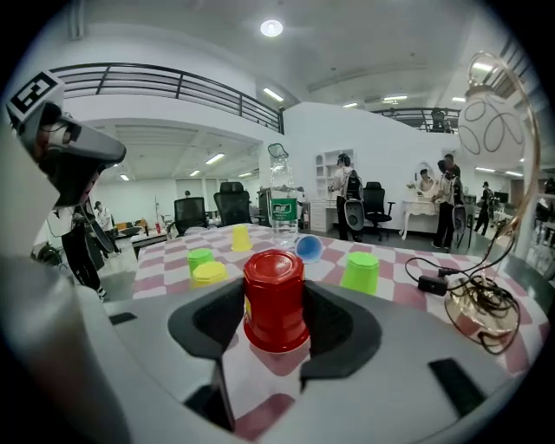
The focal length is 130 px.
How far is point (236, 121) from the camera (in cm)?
250.4
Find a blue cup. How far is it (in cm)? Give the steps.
Location: (309, 247)
Edges: (295, 249), (323, 249)
Span in pixels = 323 - 295 = 28 px
Actual span ~ 7.4 cm
Depth = focal length * actual span / span in pixels = 130 * 7.4 / 28 = 34.4 cm
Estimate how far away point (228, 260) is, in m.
0.35
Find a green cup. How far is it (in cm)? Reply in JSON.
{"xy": [361, 273], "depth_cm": 15.7}
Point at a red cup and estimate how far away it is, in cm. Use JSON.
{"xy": [274, 326], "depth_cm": 7.4}
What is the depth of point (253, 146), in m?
4.09
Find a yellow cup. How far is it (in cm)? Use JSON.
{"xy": [209, 273], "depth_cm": 16.1}
